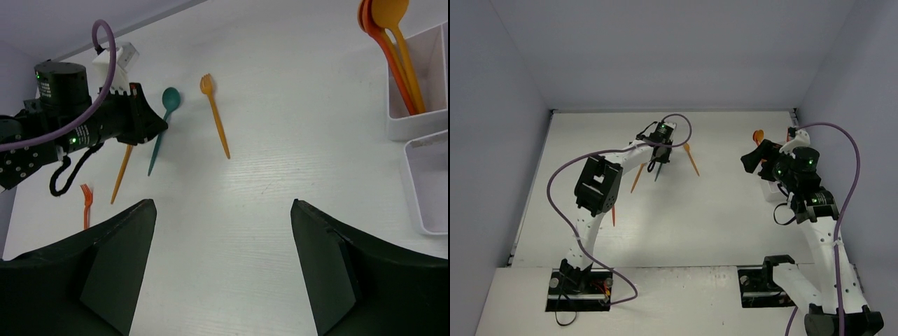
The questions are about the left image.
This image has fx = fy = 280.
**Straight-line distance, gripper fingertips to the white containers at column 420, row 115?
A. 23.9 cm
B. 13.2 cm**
A.

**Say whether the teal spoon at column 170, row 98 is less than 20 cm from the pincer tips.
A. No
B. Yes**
A.

